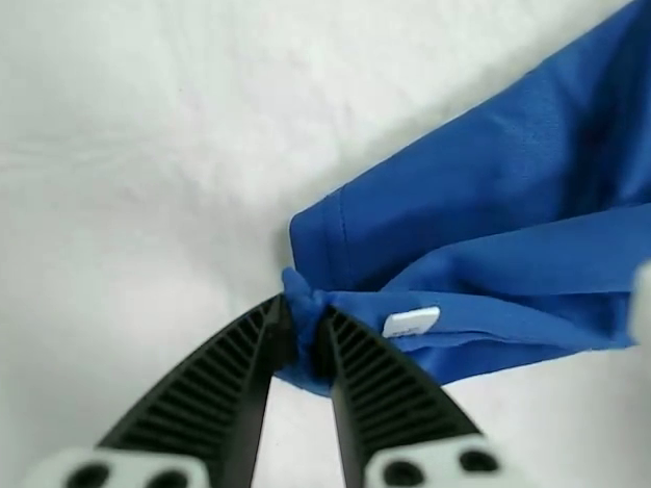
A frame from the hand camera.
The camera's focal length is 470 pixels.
the spot at (x=623, y=383) depth from viewpoint - 18.4 centimetres
depth to the spot at (x=141, y=131) - 18.0 centimetres
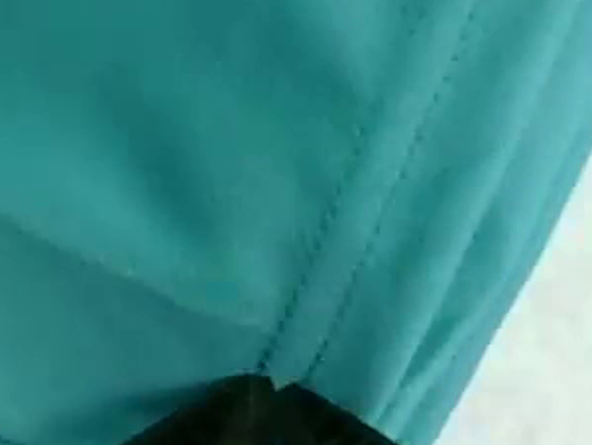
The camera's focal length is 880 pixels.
the spot at (x=236, y=62) depth from viewpoint - 13.0 centimetres
depth to the spot at (x=415, y=369) - 13.5 centimetres
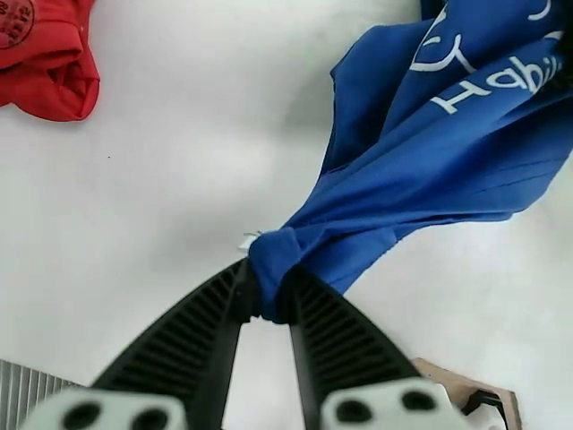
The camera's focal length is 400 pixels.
the spot at (x=183, y=25) depth from viewpoint - 24.7 centimetres
depth to the spot at (x=82, y=180) - 27.4 centimetres
